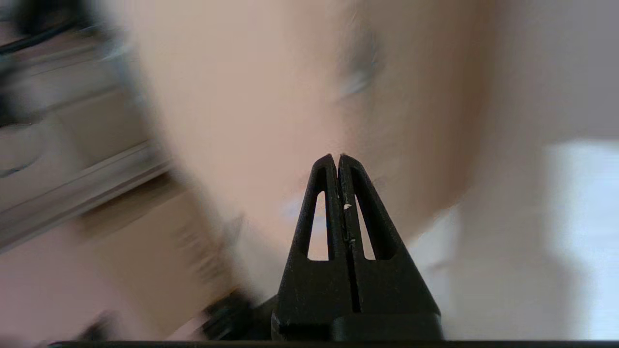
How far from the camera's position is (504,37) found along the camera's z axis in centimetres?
20.5

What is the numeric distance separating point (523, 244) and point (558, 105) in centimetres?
12.9

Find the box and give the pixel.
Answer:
(271,96)

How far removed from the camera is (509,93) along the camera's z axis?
21.7 cm

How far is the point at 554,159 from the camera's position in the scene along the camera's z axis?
0.220 metres

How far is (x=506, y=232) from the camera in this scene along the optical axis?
278 millimetres

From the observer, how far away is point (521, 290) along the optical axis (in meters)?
0.296

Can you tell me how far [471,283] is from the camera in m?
0.334

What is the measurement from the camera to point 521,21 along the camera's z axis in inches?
7.79

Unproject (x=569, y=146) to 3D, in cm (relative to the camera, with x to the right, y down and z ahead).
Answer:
(17.7, -2.0, 21.0)

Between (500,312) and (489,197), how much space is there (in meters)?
0.150

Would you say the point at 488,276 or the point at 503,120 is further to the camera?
the point at 488,276

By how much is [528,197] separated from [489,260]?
0.088 meters

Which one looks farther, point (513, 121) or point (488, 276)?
point (488, 276)

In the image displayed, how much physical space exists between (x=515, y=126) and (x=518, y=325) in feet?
0.731

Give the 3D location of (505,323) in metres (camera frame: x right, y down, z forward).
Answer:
(0.209, 0.158, 0.331)

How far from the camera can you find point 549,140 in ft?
0.709
